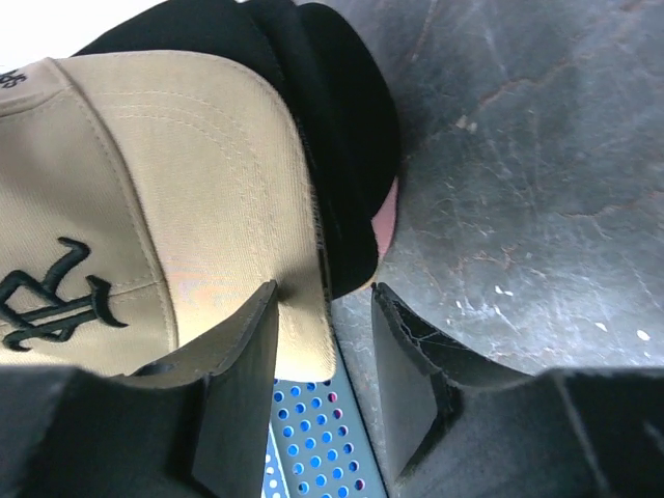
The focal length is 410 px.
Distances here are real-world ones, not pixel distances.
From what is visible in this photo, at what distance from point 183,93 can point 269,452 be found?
286 mm

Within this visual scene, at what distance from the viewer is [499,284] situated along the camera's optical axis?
183mm

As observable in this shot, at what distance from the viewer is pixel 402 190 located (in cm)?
24.2

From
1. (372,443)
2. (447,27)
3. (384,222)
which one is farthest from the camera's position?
(372,443)

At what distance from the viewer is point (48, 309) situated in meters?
0.150

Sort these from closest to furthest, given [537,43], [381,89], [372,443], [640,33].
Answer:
1. [640,33]
2. [537,43]
3. [381,89]
4. [372,443]

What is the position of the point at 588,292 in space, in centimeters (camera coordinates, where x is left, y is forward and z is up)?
(-9.2, 14.4, -1.5)

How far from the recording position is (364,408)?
0.361 metres

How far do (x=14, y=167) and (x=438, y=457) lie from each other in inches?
6.57

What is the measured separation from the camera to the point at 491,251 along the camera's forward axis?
18.4 cm

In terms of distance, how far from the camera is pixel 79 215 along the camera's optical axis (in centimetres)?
15.2

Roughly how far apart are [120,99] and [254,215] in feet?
0.219

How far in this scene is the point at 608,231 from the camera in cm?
13.3

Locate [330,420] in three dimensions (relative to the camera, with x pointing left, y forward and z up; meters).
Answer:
(0.001, 0.355, -0.150)

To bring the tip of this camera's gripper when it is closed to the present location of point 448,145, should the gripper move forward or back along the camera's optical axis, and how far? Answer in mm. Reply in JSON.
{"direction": "forward", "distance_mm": 48}

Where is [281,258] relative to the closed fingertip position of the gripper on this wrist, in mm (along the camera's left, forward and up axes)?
(16, -3, 14)

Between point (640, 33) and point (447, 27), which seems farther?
point (447, 27)

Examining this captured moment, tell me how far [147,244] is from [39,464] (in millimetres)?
139

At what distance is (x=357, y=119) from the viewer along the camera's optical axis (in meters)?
0.191

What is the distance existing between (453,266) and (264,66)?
13.1 centimetres

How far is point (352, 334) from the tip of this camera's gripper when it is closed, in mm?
214

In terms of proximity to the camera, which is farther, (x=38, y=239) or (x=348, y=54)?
(x=348, y=54)

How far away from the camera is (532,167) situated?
0.156 m

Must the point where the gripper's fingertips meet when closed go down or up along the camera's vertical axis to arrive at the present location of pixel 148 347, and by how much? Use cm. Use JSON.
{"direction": "down", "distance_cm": 2.0}

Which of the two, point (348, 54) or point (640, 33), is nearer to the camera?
point (640, 33)

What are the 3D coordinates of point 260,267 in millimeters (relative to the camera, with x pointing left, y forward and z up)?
(26, 149, -6)
